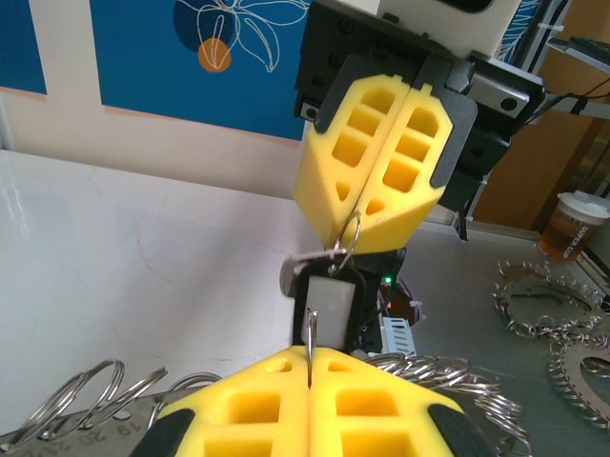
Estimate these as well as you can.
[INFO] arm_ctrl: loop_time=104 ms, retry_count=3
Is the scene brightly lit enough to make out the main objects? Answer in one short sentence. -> Yes, the scene is lit well enough to make out the main objects clearly.
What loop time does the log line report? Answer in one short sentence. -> The log line reports a loop time of 104 ms.
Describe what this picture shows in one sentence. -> Two yellow-fingered grippers, one in the foreground and one on a robot arm, are at work over a table with metal rings and a dark-framed tag, with blue line-art pictures on the wall behind.
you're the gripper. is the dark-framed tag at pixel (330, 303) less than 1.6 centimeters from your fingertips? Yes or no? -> No.
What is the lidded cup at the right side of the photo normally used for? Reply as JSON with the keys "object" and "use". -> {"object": "lidded cup", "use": "holding a drink"}
